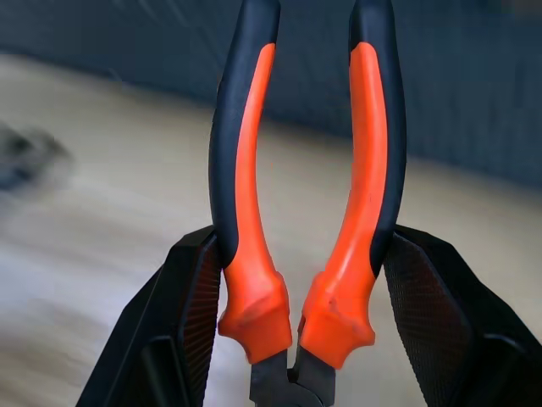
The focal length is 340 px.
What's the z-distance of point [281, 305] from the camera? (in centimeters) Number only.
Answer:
8.4
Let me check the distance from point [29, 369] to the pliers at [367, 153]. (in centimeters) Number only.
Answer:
22.2
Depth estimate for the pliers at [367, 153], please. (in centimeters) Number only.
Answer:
8.8
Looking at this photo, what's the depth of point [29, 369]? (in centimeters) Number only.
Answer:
19.1
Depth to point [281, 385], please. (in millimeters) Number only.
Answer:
83
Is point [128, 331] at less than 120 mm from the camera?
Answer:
Yes.
